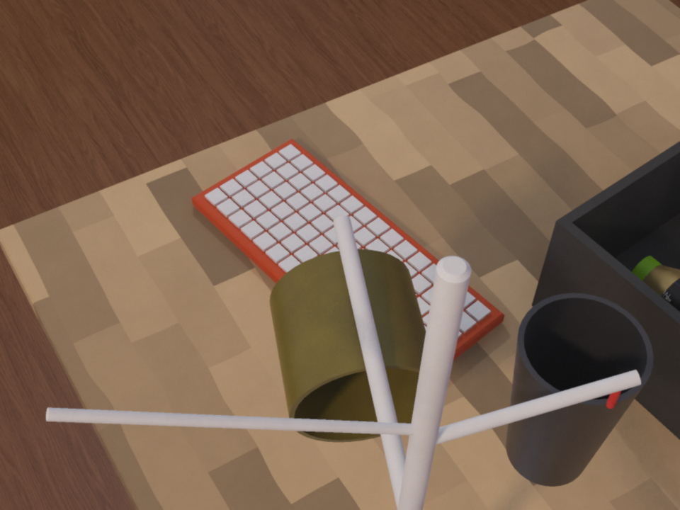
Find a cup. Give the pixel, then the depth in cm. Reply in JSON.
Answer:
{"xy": [567, 360], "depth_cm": 54.1}

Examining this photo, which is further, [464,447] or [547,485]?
[464,447]

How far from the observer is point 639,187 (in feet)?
2.96

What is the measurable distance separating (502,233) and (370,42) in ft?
3.98

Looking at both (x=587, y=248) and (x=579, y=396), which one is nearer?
(x=579, y=396)

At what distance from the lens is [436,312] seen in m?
0.38

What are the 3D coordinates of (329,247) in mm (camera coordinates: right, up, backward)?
(-10, 7, -964)

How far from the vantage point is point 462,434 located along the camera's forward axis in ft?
1.49

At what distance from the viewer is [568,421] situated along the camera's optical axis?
48.5 centimetres

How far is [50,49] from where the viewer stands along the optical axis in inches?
82.33

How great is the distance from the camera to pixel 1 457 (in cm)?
150.2

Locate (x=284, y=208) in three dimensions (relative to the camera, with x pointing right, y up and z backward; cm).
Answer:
(-5.4, 4.5, -99.3)

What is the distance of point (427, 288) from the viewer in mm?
938

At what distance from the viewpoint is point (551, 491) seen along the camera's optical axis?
32.57 inches

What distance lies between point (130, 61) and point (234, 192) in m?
1.17

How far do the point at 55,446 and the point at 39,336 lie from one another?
20.7 centimetres

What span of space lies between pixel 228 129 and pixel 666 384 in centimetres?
126.7
